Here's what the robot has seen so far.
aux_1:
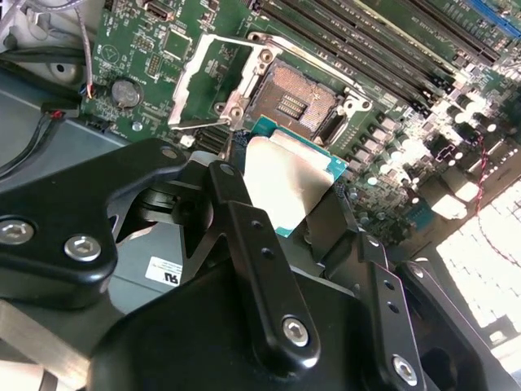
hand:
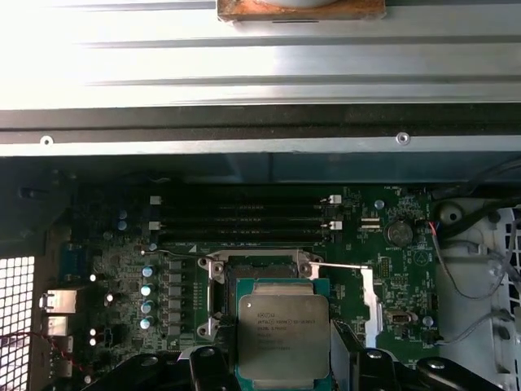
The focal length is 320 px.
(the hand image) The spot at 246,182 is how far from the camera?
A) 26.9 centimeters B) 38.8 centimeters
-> A
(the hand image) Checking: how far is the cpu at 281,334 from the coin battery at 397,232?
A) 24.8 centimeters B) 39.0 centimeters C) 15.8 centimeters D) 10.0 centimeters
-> C
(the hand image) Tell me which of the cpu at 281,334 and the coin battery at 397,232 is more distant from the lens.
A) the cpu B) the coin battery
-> B
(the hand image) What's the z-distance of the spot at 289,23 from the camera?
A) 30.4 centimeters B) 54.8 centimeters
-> A
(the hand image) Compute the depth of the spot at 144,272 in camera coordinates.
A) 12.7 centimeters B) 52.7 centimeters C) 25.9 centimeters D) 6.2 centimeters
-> C
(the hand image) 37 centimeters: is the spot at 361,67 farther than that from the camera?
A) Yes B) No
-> B
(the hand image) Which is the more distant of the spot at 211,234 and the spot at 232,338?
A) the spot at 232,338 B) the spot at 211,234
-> B
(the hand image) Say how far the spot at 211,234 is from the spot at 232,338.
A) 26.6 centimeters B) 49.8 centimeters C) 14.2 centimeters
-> C
